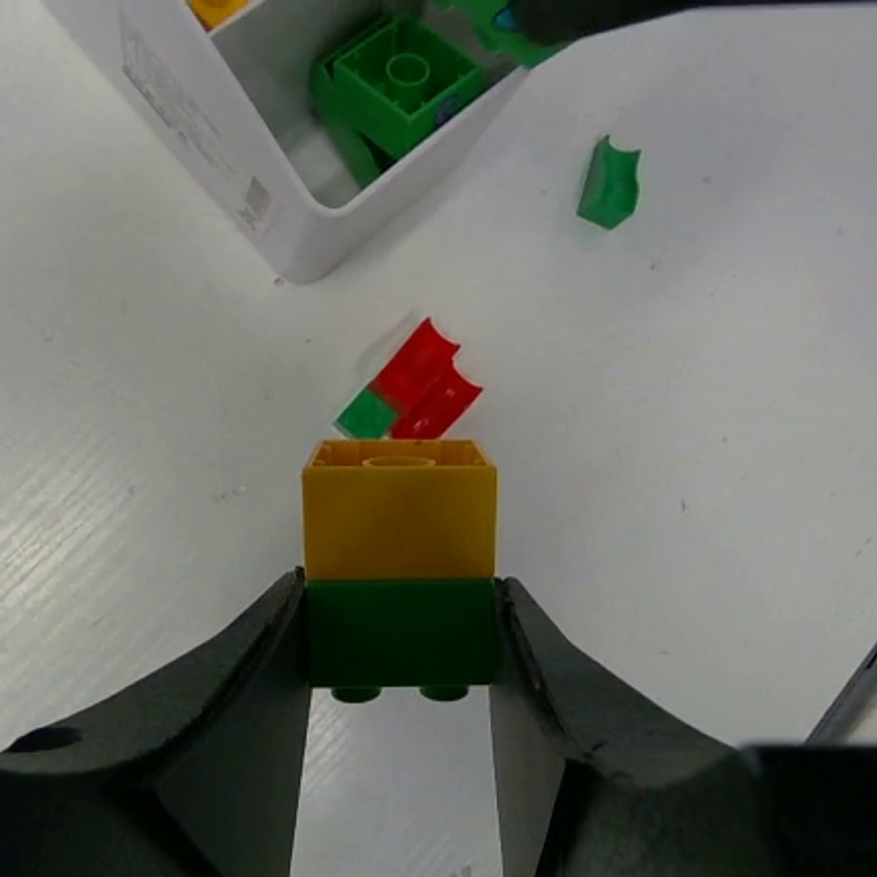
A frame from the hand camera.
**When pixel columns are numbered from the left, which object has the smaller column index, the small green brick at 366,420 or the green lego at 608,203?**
the small green brick

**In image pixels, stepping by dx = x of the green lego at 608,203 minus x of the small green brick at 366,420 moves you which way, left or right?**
right

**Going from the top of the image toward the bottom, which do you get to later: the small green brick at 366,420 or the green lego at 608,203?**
the small green brick

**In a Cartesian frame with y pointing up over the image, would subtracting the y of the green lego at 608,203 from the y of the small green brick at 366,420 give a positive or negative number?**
negative

